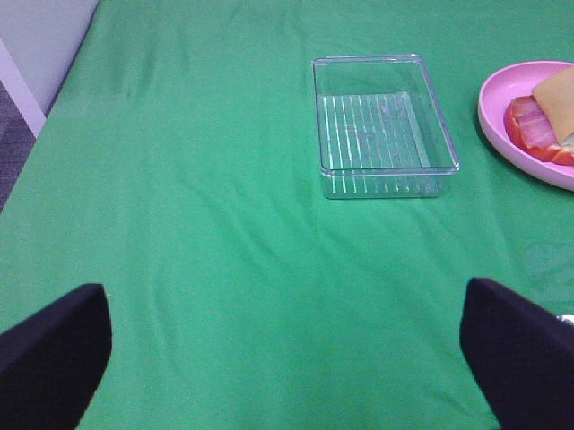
So how far is the spot at (184, 392) from the spot at (560, 380) (cm)? A rough figure will do. 31
So how far is the spot at (35, 52) from the spot at (120, 124) (cm)? A rough figure will do. 14
So how far is the spot at (286, 296) from the spot at (443, 233) (cm)? A rough figure will do. 17
